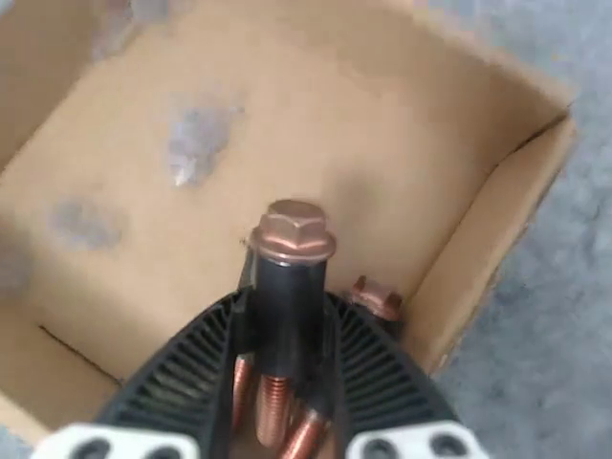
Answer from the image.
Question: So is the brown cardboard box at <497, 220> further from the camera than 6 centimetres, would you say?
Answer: yes

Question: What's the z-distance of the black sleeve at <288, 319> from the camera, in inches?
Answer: approximately 4.5 inches

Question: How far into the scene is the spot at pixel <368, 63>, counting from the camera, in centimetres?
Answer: approximately 16.5 centimetres

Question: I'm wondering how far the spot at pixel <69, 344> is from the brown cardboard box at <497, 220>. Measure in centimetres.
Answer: approximately 15.2 centimetres

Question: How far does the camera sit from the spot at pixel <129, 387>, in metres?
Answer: approximately 0.085 metres

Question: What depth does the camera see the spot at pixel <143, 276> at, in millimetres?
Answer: approximately 161 millimetres

